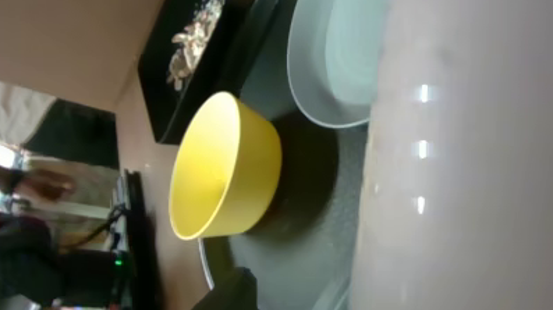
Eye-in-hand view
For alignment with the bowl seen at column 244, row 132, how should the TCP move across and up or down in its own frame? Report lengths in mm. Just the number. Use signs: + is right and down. -63, +70
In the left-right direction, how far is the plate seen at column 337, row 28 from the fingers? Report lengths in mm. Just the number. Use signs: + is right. +5
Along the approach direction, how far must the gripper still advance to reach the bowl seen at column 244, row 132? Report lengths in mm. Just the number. 223
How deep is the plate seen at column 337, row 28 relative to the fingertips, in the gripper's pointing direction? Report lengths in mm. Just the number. 275
